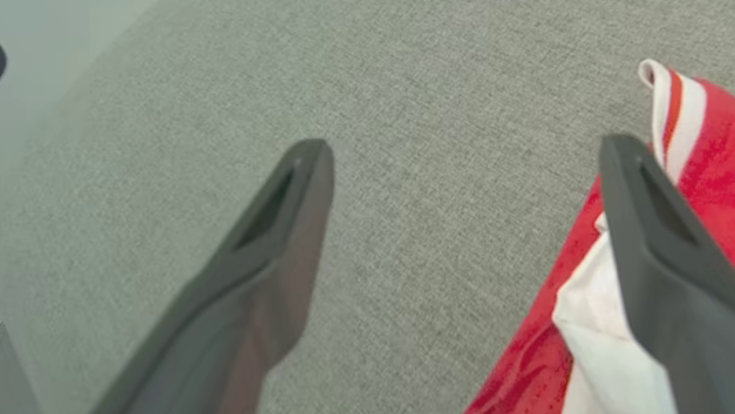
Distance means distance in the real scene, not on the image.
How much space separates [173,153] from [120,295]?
0.08 m

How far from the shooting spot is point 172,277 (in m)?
0.31

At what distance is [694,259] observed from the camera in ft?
0.26

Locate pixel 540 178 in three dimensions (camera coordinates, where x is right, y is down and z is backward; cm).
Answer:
(6.1, -1.0, -23.3)

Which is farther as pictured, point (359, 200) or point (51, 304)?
point (51, 304)

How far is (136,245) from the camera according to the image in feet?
1.10

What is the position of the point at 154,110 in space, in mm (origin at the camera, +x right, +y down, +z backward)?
(-120, -55, -395)

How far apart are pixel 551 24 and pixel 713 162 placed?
0.11 metres

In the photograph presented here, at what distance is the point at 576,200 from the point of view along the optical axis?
22.1cm

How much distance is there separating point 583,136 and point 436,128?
0.06 m

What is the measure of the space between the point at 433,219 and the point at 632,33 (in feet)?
0.34

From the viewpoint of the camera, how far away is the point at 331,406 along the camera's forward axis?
0.766 ft

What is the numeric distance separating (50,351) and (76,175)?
4.36 inches

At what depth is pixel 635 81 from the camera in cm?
23.1

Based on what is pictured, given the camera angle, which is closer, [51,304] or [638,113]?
[638,113]

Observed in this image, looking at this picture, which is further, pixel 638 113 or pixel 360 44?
pixel 360 44

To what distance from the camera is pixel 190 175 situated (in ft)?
1.12

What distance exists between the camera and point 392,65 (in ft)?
1.01

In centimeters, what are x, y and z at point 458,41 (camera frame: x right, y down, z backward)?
(4.1, -7.3, -29.3)

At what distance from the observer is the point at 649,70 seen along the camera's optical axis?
21.8cm

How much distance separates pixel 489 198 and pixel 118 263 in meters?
0.19
